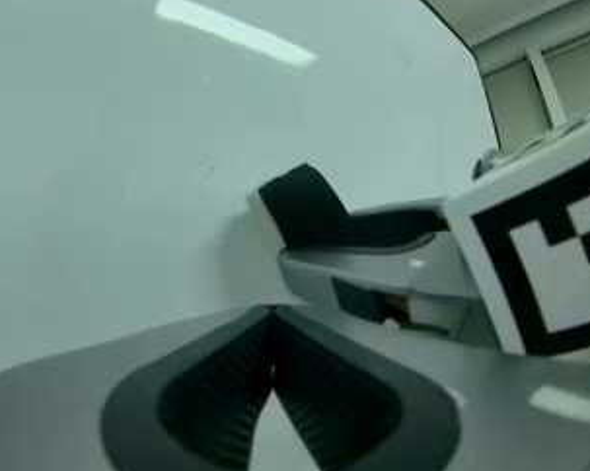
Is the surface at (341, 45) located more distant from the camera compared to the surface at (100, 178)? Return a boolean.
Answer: True
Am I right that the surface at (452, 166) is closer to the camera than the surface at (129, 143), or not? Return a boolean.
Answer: False
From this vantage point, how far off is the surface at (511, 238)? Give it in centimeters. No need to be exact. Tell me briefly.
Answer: The surface at (511, 238) sits about 7 cm away.
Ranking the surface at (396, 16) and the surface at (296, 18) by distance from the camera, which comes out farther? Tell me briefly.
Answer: The surface at (396, 16) is the more distant one.
